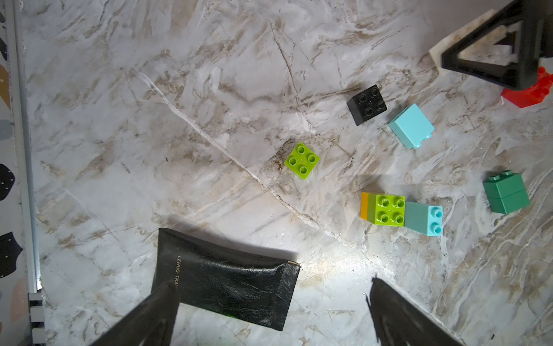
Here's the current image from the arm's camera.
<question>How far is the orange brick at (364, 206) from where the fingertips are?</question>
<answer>I estimate 18.5 cm.</answer>
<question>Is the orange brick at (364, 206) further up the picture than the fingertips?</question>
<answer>Yes.</answer>
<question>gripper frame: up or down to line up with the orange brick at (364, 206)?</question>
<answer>To aim directly at the orange brick at (364, 206), the end effector must shift, in its own frame, down.</answer>
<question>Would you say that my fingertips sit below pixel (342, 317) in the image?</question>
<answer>No.</answer>
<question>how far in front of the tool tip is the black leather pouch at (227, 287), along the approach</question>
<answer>Approx. 9.3 cm.</answer>
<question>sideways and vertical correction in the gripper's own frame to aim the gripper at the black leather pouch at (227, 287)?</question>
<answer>Go 5.6 cm to the left and 12.7 cm down.</answer>
